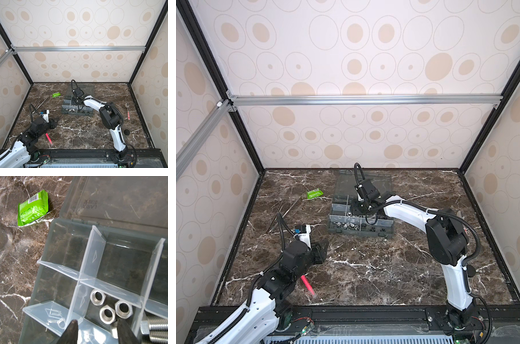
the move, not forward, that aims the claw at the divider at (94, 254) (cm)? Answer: Left: 0.3 cm and up: 3.8 cm
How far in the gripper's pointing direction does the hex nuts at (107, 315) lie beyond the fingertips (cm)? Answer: Approx. 4.8 cm
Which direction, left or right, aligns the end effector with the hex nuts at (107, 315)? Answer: Right
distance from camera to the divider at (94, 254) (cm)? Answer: Approx. 14.0 cm
